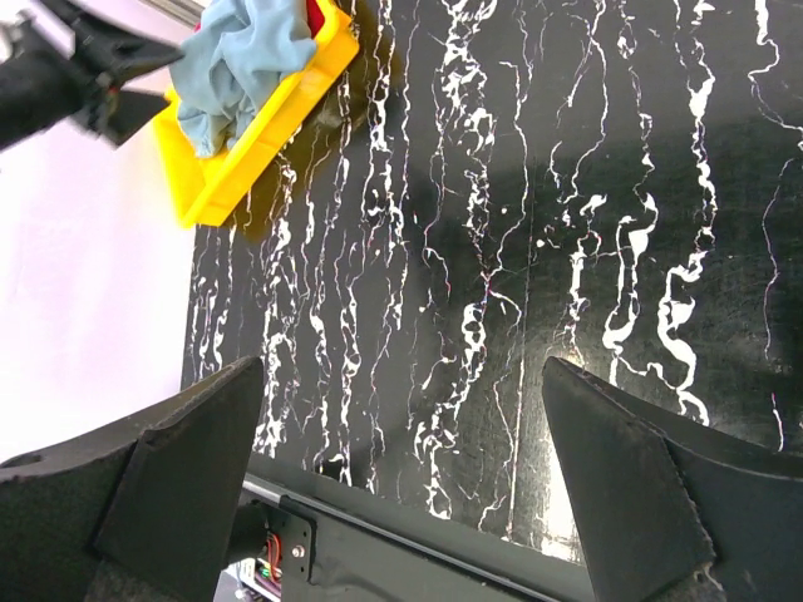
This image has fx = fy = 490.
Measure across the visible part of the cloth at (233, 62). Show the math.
Real span: about 12.0 cm
Opposite edges: (198, 30), (269, 95)
Span in pixels = sqrt((269 - 198)^2 + (95 - 30)^2) = 96 px
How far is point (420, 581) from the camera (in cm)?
46.2
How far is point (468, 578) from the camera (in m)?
0.433
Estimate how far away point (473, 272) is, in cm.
46.2
